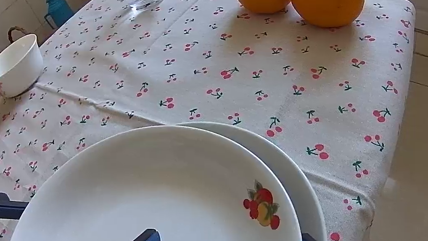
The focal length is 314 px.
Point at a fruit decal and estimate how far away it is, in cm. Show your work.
Pixel: (263, 207)
Endpoints: (255, 219), (272, 196)
Span in pixels = √((272 - 255)² + (219 - 196)²) = 29 px
Physical span ≈ 1.4 cm
Depth = focal length · physical span / span in pixels = 314 · 1.4 / 29 = 15.2 cm
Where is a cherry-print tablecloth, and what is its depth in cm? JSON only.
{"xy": [238, 74], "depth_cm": 29.4}
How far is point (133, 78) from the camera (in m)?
0.329
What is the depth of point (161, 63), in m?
0.332
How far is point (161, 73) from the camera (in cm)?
32.0
